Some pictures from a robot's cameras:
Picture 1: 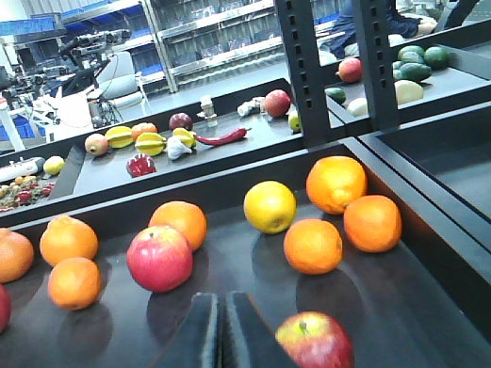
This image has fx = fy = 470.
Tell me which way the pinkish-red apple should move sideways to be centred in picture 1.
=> right
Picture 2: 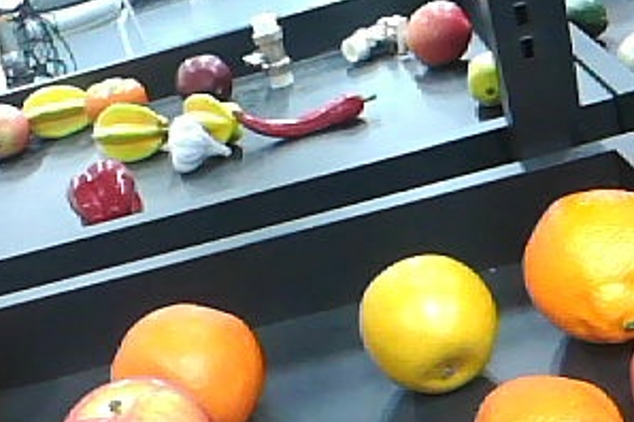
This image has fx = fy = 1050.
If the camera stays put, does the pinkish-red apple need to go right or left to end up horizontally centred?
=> left
